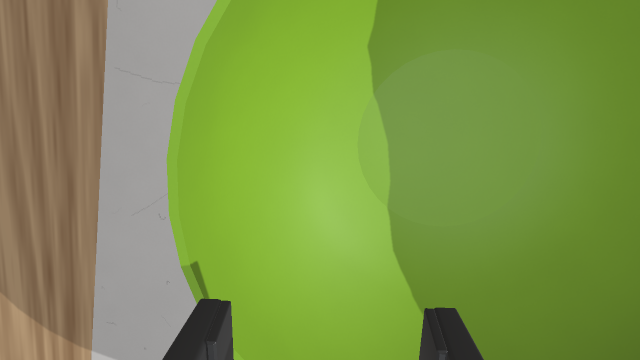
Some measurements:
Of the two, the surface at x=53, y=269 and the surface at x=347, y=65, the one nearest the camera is the surface at x=347, y=65.
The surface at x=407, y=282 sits 0.223 m from the camera.
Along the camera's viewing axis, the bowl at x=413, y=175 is 0.219 m out.
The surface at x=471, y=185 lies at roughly 0.220 m from the camera.
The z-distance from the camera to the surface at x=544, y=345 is 0.201 m.
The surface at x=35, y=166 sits 0.228 m from the camera.
